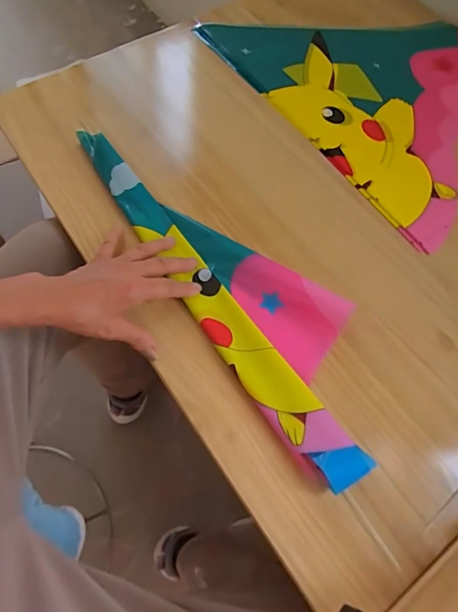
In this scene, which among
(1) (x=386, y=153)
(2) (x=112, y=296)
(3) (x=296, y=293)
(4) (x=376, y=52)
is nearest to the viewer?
(2) (x=112, y=296)

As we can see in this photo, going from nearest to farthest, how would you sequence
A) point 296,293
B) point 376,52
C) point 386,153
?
point 296,293, point 386,153, point 376,52

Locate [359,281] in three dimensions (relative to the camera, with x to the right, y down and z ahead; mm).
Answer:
(158, -34, 534)

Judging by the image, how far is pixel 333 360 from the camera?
48.8cm

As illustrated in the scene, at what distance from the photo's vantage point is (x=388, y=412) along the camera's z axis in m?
0.478

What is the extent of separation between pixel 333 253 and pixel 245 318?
0.149 meters

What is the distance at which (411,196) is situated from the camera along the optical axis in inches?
22.75

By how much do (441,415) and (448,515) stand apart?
0.303 ft

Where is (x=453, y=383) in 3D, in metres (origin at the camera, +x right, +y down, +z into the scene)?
(0.243, 0.081, 0.499)

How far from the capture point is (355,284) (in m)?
0.532

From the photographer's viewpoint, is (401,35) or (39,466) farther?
(39,466)

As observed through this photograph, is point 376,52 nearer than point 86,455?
Yes

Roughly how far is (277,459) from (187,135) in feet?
1.505

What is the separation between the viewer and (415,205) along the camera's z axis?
57.3 cm

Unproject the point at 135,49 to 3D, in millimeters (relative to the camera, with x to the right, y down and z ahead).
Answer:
(-159, -436, 656)

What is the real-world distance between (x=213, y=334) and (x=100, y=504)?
1.909 ft

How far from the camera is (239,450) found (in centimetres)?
44.2

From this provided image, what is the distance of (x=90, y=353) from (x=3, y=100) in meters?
0.420

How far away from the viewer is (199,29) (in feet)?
2.208

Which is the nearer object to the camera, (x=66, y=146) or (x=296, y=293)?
(x=296, y=293)

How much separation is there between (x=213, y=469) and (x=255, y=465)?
500 millimetres

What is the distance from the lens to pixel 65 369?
2.902 feet

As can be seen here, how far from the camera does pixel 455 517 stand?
442 mm
